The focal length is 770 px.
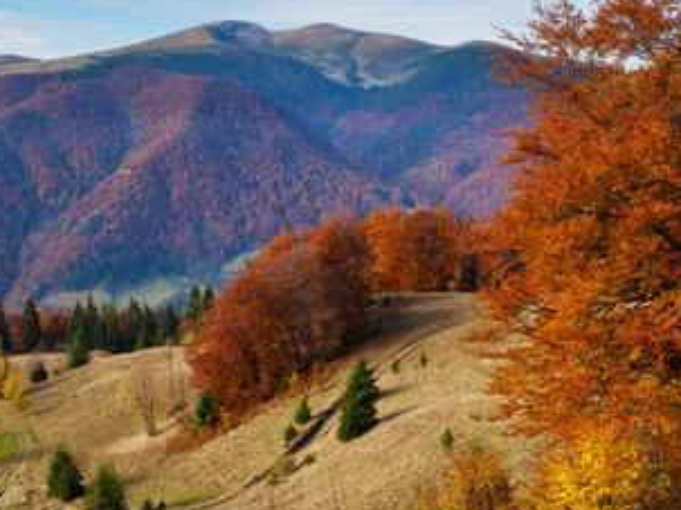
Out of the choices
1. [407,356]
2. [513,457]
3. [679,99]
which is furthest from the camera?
[407,356]

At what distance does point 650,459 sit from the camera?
53.6ft

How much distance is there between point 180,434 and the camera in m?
56.4

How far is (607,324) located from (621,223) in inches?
89.6

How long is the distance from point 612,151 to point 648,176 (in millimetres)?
925

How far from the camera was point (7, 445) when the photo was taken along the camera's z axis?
213 feet

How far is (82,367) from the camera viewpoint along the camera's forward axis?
276 feet

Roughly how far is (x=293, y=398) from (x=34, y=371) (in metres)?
38.2

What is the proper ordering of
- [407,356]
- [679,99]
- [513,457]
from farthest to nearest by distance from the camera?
[407,356] > [513,457] > [679,99]

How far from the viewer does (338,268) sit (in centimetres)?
6309

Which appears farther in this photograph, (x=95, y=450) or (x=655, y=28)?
(x=95, y=450)

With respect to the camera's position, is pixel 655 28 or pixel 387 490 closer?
pixel 655 28

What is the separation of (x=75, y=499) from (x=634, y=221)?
4266 cm

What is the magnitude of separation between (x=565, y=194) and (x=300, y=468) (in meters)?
28.8

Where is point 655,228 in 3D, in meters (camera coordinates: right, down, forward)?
(6.20, -0.52, 14.64)

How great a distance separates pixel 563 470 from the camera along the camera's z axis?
53.6 ft

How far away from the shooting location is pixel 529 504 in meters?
18.2

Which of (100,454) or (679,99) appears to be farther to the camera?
(100,454)

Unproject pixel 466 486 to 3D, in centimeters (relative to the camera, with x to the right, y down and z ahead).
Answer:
(331, 595, 2031)

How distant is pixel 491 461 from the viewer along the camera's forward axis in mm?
20744

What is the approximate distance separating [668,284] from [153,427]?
50562 millimetres

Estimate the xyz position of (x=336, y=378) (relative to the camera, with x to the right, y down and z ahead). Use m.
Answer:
(-0.18, 8.47, 54.58)

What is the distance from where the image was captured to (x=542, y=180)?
1548 centimetres
